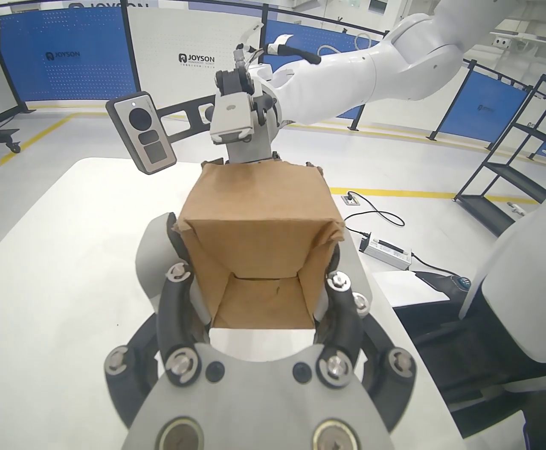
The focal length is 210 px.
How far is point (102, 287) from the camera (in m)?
0.261
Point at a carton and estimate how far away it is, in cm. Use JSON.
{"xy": [257, 205], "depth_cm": 9.3}
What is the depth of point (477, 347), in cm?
47.8
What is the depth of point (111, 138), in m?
1.944
